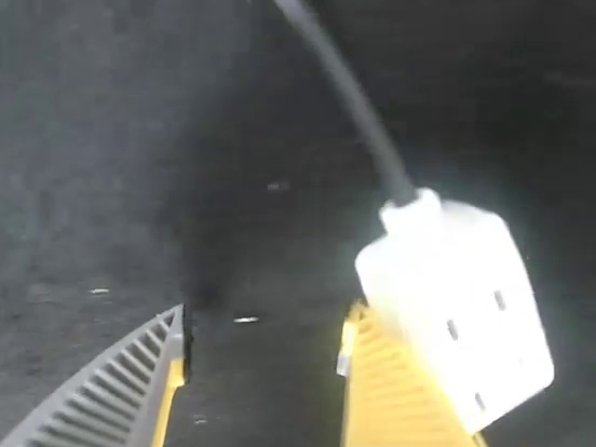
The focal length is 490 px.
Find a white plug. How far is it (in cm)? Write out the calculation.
Position in the image: (443, 278)
Opposite edges: (400, 208), (527, 398)
Apparent size = sqrt((527 - 400)^2 + (398 - 208)^2) = 229 px
Physical size: about 5.0 cm
Distance from the camera = focal length * physical size / apparent size = 490 * 5.0 / 229 = 10.7 cm
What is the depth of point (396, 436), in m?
0.08
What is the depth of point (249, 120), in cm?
10.4
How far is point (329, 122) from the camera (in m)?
0.10
